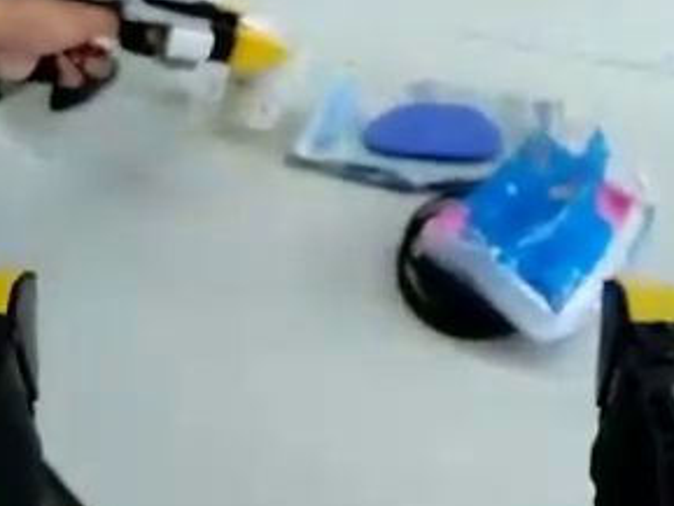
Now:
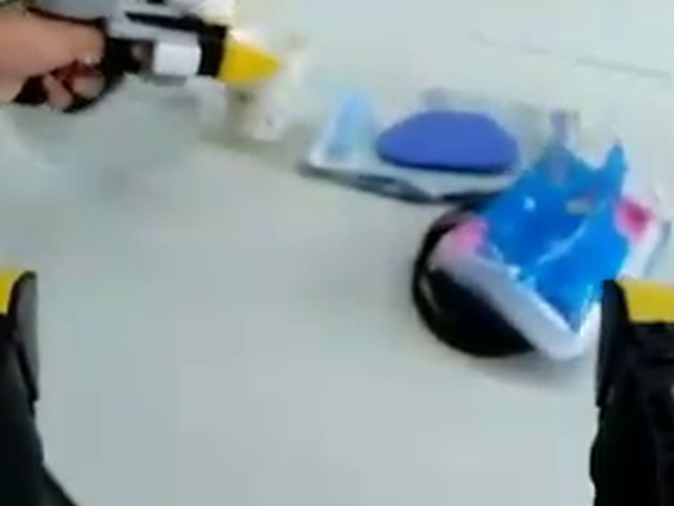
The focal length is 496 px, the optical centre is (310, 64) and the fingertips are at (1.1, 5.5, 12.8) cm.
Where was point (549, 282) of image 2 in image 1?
[530, 264]
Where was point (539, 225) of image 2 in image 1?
[522, 210]
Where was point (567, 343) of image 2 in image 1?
[549, 324]
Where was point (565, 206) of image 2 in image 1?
[547, 192]
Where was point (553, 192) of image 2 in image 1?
[536, 178]
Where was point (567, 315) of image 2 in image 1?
[549, 297]
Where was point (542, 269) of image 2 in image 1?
[523, 251]
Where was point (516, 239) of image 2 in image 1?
[499, 223]
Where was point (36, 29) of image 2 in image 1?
[51, 9]
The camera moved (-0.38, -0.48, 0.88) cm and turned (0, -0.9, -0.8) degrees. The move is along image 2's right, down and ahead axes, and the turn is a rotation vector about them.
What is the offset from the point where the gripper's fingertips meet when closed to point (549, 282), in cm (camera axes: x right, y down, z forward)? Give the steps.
In image 1: (530, 264)
Lens distortion: too large to triangulate
Estimated depth ~ 21.6 cm
Right of the camera ~ 12.3 cm
Down from the camera ~ 11.2 cm
From the fingertips = (right, down, depth) - fingertips = (12.3, 11.2, 21.6) - (1.1, 5.5, 12.8) = (11.2, 5.7, 8.8) cm
If I closed now, would that point be between the fingertips? no
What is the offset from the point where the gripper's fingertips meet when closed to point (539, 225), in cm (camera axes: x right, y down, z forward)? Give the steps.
In image 1: (522, 210)
Lens distortion: too large to triangulate
Estimated depth ~ 25.3 cm
Right of the camera ~ 13.2 cm
Down from the camera ~ 9.2 cm
From the fingertips = (right, down, depth) - fingertips = (13.2, 9.2, 25.3) - (1.1, 5.5, 12.8) = (12.1, 3.7, 12.5) cm
If I closed now, would that point be between the fingertips? no
